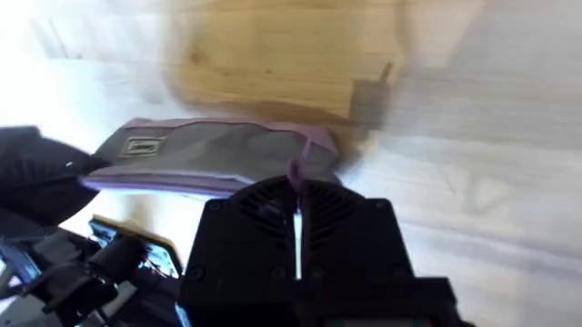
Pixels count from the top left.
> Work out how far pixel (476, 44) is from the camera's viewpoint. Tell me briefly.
About 0.204m from the camera.
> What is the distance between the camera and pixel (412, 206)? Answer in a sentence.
Pixel (412, 206) sits about 0.282m away.
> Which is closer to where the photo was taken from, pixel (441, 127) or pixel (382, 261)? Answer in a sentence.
The nearer one is pixel (382, 261).
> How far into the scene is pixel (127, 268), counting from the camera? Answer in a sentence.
It's roughly 0.541m from the lens.
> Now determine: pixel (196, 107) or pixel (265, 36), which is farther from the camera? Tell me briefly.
Farther: pixel (196, 107)
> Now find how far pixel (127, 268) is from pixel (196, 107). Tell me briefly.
About 0.355m apart.
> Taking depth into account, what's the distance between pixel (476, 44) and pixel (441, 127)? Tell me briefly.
roughly 0.060m
